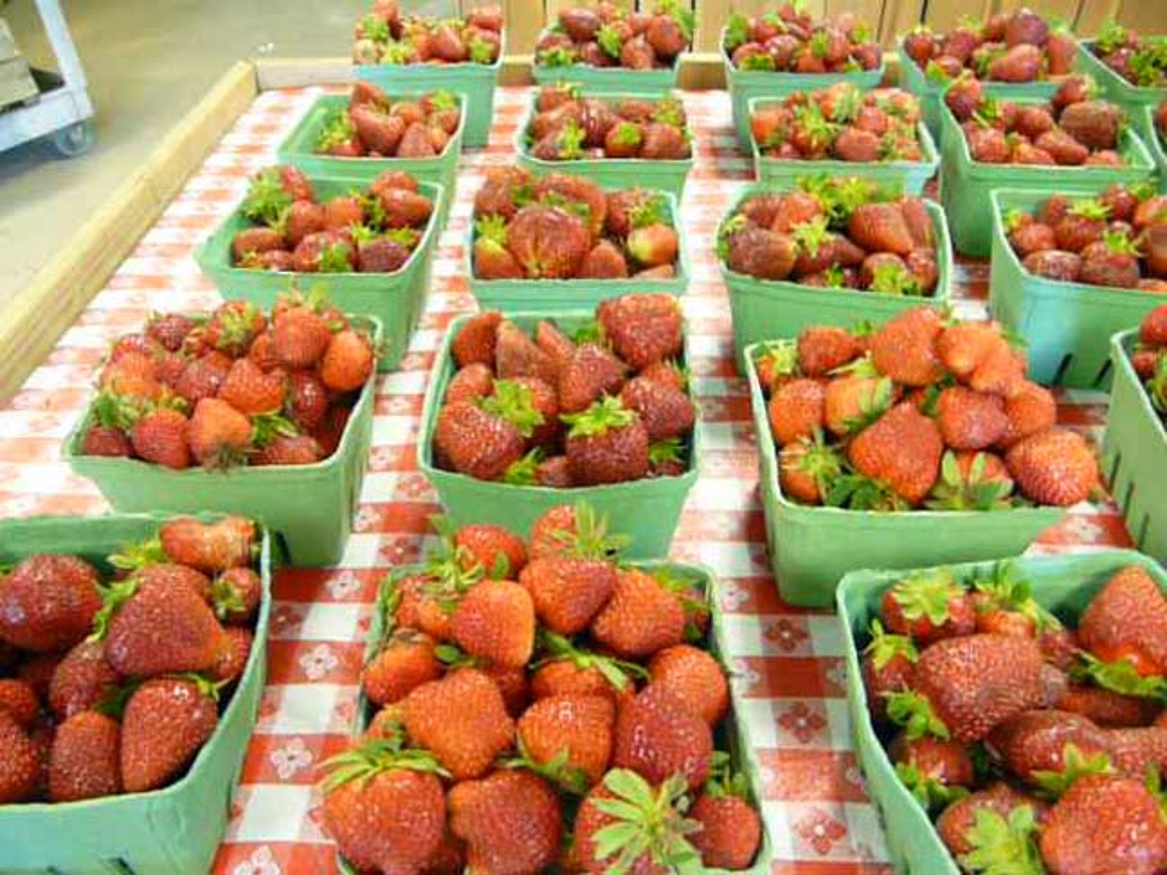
Roughly how far is the cardboard berry container seen at (253, 490) from the strawberry seen at (164, 730) in the actual scene? Use centimeters. A rough figure will do. Return JSON. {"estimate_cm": 13}
Roughly how far is the ripe red strawberry seen at (162, 632) from the green basket rim seen at (526, 490) in the actual scene? Use centimeters. A rough figure will do. Return JSON. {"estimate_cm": 15}
Roughly how far is pixel (575, 566) from the pile of strawberries seen at (917, 420) in the actual scene? Use centimeters. A rough figure will do. Return JSON. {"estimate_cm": 16}
